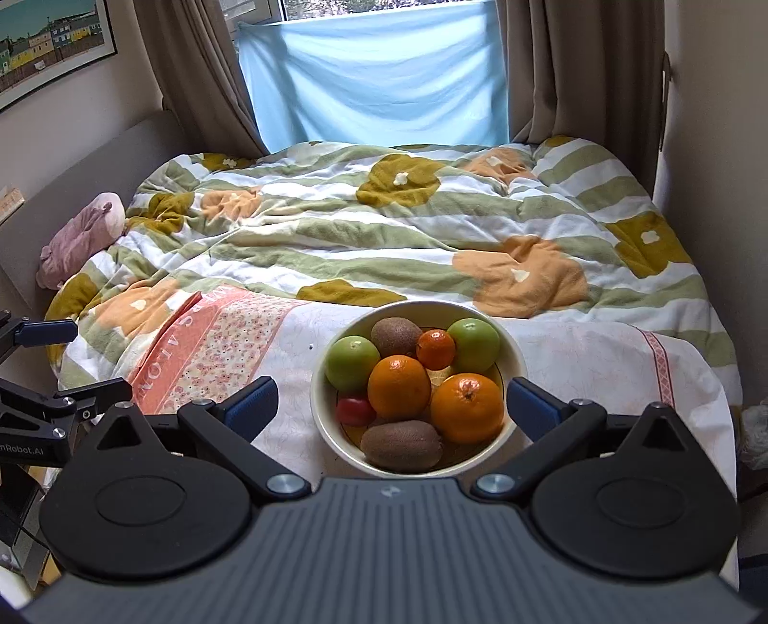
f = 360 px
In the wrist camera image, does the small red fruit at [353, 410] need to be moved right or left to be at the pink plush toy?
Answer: left
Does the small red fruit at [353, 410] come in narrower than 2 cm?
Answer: no
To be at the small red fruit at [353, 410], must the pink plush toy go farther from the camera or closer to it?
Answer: closer
